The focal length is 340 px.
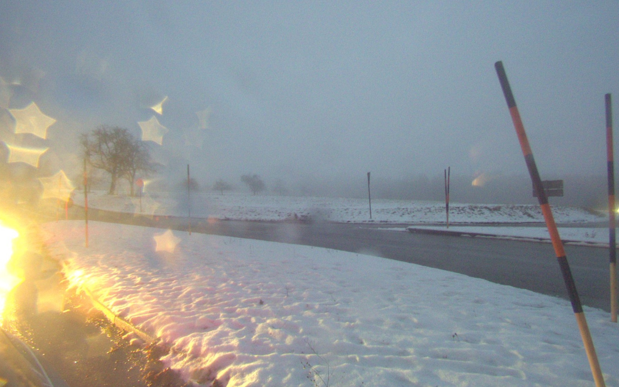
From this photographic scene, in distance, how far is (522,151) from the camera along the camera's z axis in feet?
7.27

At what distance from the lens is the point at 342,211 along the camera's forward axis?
23.4 m

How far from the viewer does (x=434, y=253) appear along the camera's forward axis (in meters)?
8.43

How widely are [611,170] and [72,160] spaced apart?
55.0 meters

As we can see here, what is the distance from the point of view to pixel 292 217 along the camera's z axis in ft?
76.6

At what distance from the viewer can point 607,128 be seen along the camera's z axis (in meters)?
3.42

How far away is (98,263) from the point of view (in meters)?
7.19

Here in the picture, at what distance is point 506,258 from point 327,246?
14.5 feet

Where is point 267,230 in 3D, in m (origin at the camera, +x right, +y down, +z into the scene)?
(-1.77, 1.52, 14.46)

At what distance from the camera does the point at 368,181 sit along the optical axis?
68.4 feet

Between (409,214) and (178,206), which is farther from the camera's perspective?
(178,206)

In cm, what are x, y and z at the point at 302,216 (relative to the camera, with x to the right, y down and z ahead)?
(-48, 152, 2341)

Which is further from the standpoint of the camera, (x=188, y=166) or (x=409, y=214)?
(x=409, y=214)

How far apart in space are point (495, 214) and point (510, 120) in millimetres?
27462

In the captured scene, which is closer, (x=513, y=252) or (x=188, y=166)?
(x=513, y=252)

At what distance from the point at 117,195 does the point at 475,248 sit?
49144 mm

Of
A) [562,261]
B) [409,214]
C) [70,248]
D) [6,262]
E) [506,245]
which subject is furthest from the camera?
[409,214]

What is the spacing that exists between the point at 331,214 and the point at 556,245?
46.7ft

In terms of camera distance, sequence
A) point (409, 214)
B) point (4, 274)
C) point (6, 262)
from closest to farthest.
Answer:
1. point (4, 274)
2. point (6, 262)
3. point (409, 214)

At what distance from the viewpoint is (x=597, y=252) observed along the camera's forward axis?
8521mm

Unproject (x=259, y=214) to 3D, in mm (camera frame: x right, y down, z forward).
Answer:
(-3589, 1482, 24438)

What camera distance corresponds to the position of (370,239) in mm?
11007

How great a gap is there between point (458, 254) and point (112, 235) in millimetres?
10388
